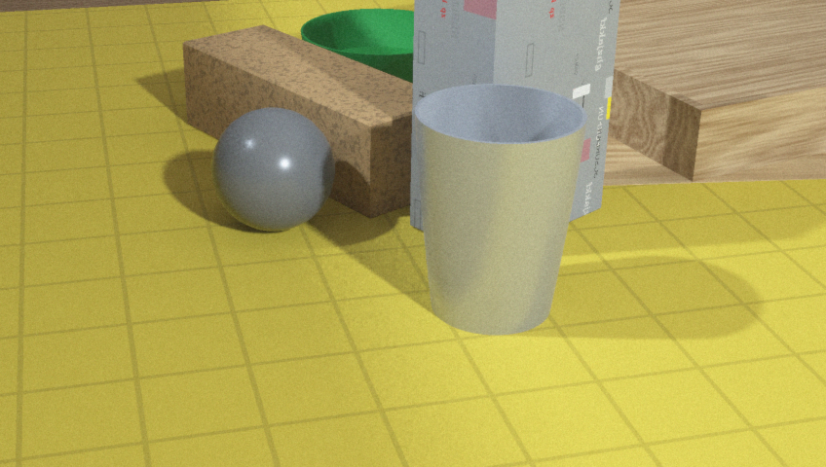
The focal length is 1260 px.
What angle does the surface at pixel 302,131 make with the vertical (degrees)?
53 degrees
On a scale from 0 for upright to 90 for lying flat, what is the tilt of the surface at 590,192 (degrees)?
0 degrees
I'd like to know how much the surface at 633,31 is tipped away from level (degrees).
0 degrees
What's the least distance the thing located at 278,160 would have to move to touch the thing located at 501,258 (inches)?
2 in
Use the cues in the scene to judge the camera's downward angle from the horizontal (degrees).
26 degrees
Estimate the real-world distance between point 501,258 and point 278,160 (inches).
4 in
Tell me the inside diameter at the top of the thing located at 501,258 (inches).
2 in
